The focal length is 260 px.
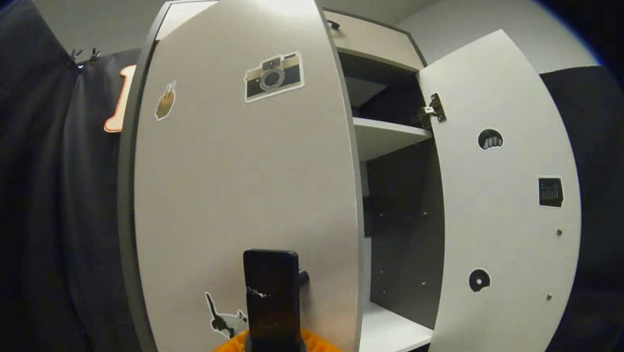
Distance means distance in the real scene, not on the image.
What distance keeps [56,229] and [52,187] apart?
0.037 metres

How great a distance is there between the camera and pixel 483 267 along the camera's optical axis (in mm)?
77

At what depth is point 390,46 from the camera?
111mm

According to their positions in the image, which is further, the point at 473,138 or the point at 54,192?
the point at 54,192

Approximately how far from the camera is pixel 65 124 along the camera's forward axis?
0.133 meters

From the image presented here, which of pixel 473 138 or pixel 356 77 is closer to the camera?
pixel 473 138

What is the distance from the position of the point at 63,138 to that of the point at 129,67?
0.091 metres

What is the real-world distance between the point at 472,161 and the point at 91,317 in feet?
0.894

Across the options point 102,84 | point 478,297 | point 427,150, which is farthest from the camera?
point 102,84

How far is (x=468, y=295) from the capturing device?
0.263 ft

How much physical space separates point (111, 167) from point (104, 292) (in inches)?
4.41

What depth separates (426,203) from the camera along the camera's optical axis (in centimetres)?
11.6

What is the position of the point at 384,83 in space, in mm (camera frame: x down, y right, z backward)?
(-61, 42, -133)

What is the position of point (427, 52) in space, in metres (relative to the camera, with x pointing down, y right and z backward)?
(-0.079, 0.065, -0.114)

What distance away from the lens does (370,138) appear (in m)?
0.119

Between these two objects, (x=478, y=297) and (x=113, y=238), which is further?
(x=113, y=238)

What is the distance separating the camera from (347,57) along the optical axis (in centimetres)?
10.6

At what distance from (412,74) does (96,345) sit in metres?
0.313

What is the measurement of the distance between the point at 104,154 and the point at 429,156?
0.708 ft

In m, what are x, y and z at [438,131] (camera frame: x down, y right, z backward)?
(-0.025, 0.058, -0.105)

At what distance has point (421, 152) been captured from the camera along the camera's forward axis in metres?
0.121

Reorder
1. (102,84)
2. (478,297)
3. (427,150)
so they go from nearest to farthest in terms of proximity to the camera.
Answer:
(478,297)
(427,150)
(102,84)

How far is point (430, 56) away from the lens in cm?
11.1
